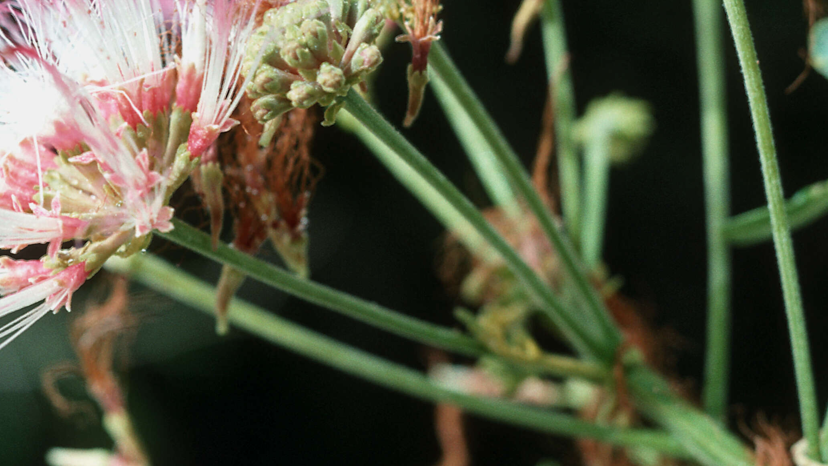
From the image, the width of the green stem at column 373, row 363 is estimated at 0.1 in.
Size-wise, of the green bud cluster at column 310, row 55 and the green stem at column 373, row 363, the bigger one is the green stem.
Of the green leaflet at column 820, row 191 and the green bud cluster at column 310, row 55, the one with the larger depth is the green leaflet.
